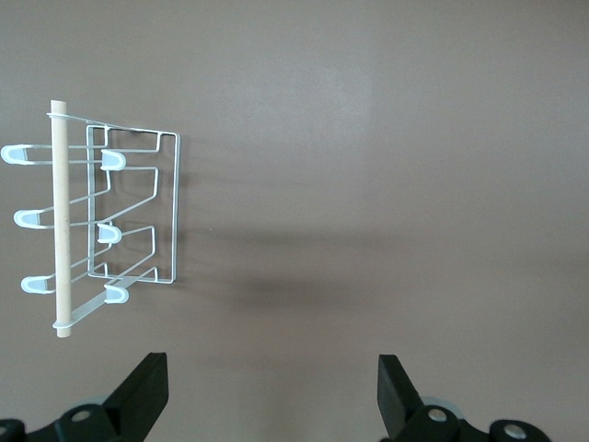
gripper-frame up/down to the rack @ column 107, row 158 (cm; use signs: + is up)	11
distance camera to the rack @ column 107, row 158 (cm)	37
the rack @ column 107, row 158 offset left or right (cm; count left as positive)	19
